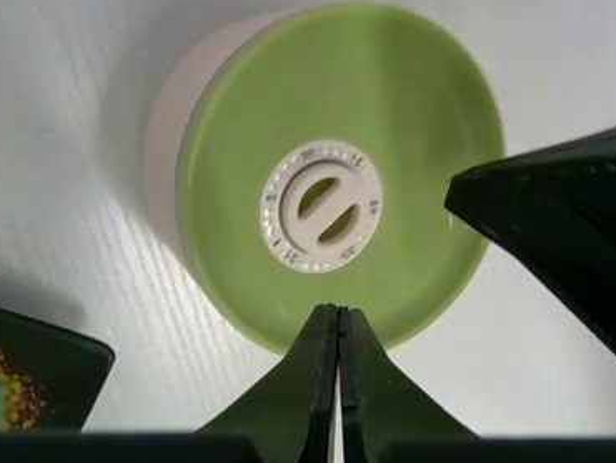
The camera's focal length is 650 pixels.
Question: distance from camera to pixel 150,64?
Answer: Around 0.237 m.

Question: Roughly how far is pixel 150,64 from pixel 50,185 in the actual scene?
Answer: About 0.056 m apart.

Question: how far away is pixel 139,147 from pixel 303,403
Answer: ~0.175 m

Question: Tell me whether pixel 50,185 is closer to the camera than pixel 303,403.
Answer: No

Question: What's the distance to pixel 578,272 from the camera position?
Answer: It's 0.177 m away.

Question: What is the distance between the camera and pixel 100,132?
Answer: The depth is 0.236 m.

Question: How far from the camera would you say pixel 168,119 is?
Answer: About 0.232 m from the camera.

Question: What is the distance between the camera and pixel 139,147?
Answer: Somewhere near 0.243 m.

